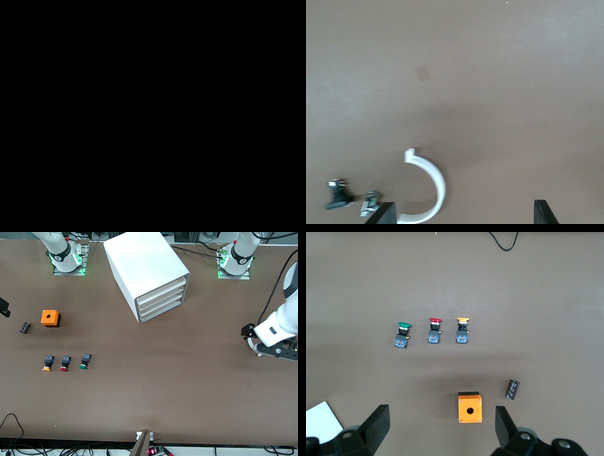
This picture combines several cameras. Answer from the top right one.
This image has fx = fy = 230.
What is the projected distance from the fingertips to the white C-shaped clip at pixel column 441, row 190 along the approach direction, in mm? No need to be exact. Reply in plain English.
The white C-shaped clip at pixel column 441, row 190 is 347 mm ahead.
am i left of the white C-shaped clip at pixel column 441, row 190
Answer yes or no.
No
